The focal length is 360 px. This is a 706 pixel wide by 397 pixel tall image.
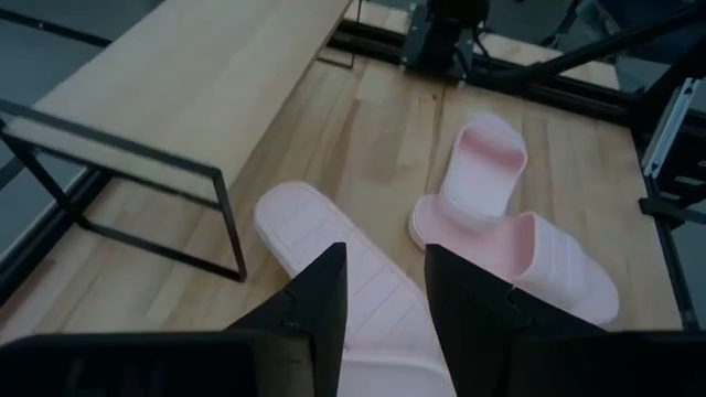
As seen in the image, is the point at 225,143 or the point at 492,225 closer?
the point at 225,143

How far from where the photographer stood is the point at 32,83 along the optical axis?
165.6 cm

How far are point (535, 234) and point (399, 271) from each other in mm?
163

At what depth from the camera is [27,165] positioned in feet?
1.058

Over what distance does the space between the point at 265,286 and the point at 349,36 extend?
1.580 ft

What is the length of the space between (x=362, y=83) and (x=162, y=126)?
373 millimetres

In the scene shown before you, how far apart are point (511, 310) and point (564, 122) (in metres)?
0.663

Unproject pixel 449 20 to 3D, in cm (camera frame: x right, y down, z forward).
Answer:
(15.0, -29.0, 56.6)

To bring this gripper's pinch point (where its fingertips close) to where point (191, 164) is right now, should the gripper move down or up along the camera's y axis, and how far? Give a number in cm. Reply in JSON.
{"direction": "up", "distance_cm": 4.5}

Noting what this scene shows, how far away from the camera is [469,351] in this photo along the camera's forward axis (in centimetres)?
7.6

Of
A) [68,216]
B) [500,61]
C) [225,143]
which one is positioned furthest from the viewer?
[500,61]

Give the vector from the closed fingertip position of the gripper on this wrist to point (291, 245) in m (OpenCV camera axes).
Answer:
(-0.072, 0.023, 0.237)

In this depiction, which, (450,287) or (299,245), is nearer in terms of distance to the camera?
(450,287)

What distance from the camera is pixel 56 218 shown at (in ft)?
1.286

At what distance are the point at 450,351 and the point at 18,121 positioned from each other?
36.5cm

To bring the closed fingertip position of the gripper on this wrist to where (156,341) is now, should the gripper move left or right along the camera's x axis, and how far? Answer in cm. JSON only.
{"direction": "left", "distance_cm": 3.0}

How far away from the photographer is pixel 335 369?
81mm

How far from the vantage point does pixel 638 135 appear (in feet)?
2.007

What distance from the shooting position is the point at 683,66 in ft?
1.740

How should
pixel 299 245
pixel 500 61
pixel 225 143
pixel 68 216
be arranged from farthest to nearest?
pixel 500 61 → pixel 68 216 → pixel 299 245 → pixel 225 143

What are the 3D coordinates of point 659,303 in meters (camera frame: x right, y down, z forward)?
(0.378, 0.127, 0.440)

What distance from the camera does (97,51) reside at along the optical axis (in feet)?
6.022

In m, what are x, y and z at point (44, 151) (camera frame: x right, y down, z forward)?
(-0.250, -0.041, 0.285)

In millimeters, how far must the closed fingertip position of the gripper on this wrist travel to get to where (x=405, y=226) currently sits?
352

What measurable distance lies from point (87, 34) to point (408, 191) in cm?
225.4

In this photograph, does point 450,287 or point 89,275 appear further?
point 89,275

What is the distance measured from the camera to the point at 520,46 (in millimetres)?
724
